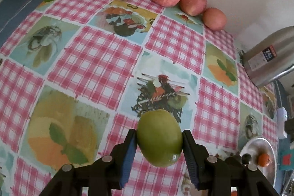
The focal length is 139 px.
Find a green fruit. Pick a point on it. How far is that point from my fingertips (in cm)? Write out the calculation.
Where the fingertips would meet: at (157, 132), depth ≈ 13.1 cm
Green fruit: at (159, 138), depth ≈ 9.7 cm
Forward = object depth − fingertip depth = 9.7 − 13.1 = -3.4 cm
Right of the fingertips ≈ 0.1 cm
Down from the fingertips ≈ -0.5 cm
Total distance = √(forward² + right² + down²) = √((-3.4)² + 0.1² + (-0.5)²) = 3.4 cm
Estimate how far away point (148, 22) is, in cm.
25.9
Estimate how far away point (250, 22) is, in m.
0.331
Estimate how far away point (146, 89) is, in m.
0.210
